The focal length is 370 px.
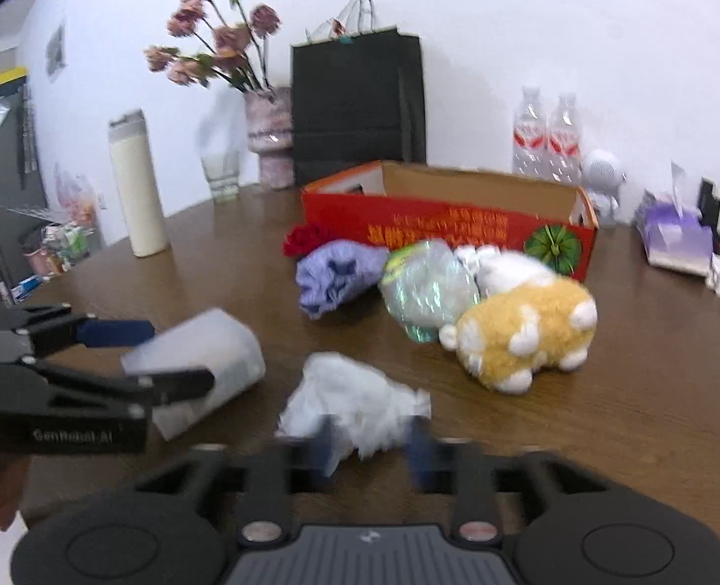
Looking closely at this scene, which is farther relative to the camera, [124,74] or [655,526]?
[124,74]

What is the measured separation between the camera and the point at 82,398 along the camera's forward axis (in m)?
0.11

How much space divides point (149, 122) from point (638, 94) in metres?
1.42

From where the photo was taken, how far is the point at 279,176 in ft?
2.57

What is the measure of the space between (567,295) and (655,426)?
108 millimetres

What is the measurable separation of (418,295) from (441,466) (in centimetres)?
17.1

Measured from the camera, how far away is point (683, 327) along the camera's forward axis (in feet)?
0.85

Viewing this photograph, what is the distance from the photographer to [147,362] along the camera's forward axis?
18.9 centimetres

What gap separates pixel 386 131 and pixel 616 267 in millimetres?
436

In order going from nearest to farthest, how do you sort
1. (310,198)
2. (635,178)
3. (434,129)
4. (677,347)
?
(677,347), (310,198), (635,178), (434,129)

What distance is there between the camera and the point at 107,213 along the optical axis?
4.952 ft

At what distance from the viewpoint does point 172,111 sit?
1.00 m

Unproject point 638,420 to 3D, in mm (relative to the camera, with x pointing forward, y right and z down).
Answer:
(177, 180, 76)

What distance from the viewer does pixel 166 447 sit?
18.8 cm

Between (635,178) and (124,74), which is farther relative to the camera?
(124,74)

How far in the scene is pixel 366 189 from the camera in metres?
0.56

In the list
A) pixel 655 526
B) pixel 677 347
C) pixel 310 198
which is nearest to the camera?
pixel 655 526

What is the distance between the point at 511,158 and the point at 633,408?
0.57m

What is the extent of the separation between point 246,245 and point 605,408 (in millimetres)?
446

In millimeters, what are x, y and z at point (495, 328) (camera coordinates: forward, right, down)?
(200, 77, 19)

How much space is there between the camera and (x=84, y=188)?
1490 millimetres

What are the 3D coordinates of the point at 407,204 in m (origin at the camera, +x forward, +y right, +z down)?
(0.368, 0.048, -0.091)

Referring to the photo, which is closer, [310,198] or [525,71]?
[310,198]
